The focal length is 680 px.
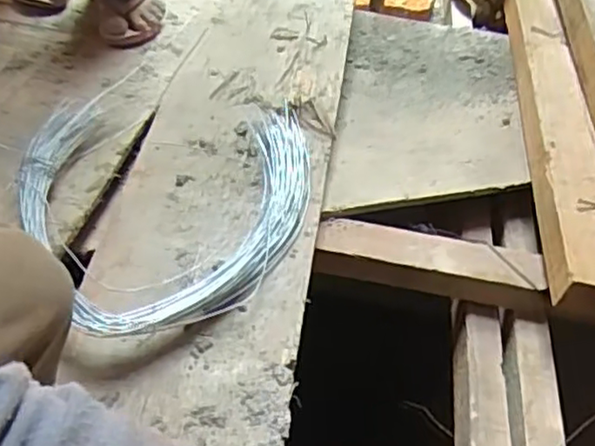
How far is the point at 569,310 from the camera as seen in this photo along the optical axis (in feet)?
2.554

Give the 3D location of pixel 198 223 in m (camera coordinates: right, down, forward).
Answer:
(-0.118, 0.001, 0.807)

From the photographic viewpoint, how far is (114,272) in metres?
0.764

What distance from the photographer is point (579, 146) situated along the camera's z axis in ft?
3.062

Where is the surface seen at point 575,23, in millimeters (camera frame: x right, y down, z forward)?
(468, -337, 1134)

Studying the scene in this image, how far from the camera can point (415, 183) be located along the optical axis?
918mm

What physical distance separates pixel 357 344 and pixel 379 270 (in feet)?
3.686

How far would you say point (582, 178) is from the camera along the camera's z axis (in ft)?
2.880

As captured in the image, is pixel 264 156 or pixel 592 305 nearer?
pixel 592 305

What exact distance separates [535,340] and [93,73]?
0.711m

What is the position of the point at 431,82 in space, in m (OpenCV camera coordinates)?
(0.222, -0.233, 1.115)

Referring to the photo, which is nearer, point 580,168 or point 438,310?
point 580,168

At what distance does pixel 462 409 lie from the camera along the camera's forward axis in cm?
75.7

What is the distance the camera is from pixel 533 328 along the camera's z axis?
2.727 feet

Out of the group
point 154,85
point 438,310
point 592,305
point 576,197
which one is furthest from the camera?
point 438,310

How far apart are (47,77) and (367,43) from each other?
1.749 ft

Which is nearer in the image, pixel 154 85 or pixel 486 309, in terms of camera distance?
pixel 486 309

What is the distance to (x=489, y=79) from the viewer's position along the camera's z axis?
44.70 inches

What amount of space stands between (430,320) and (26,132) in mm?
1208

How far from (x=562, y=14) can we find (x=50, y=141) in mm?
866

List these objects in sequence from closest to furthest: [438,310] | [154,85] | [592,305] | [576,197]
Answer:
1. [592,305]
2. [576,197]
3. [154,85]
4. [438,310]

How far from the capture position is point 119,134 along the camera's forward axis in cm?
87.8

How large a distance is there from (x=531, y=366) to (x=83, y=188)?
0.569m
